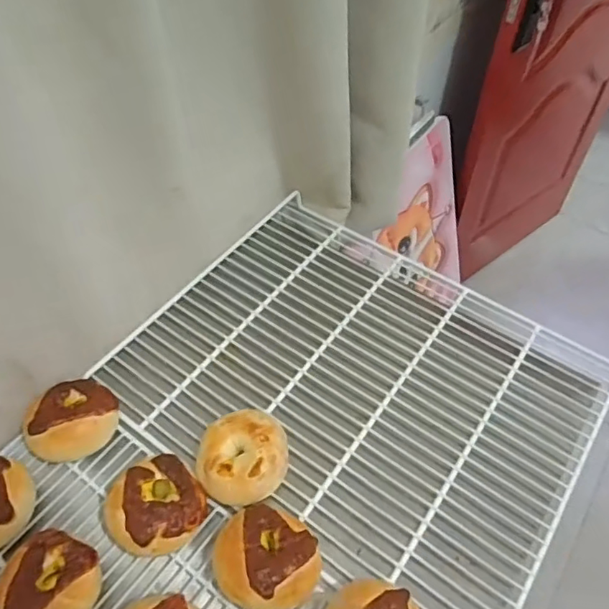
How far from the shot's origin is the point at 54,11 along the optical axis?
47.3 cm

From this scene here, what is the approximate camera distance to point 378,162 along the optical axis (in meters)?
0.89

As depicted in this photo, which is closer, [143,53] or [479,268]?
[143,53]

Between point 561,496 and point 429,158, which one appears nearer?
point 561,496

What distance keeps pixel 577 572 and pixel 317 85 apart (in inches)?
47.63

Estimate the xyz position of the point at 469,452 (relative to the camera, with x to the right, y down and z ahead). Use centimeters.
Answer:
(20.9, 18.8, 70.5)

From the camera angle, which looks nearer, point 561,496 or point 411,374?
point 561,496

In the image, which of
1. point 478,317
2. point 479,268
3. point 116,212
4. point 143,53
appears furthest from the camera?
point 479,268

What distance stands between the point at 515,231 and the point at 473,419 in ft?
4.83

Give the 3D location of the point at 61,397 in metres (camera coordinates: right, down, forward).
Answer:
(-0.300, 0.115, 0.688)

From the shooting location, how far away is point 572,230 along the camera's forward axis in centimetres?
195.3

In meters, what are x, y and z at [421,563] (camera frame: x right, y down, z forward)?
(0.131, 0.290, 0.624)

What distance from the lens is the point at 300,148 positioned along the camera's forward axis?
0.85 metres

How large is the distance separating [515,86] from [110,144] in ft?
3.19

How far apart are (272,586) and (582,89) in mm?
1377

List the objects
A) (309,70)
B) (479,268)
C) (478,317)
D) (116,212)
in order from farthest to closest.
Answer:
(479,268) → (478,317) → (309,70) → (116,212)

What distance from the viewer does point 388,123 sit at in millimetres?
847

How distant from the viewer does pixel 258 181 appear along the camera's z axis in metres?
0.89

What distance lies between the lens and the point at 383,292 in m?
0.86

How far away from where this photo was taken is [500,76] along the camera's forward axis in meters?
1.18

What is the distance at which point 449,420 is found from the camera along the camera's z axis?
73.3 cm

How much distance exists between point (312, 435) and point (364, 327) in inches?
7.41

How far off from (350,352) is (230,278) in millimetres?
224
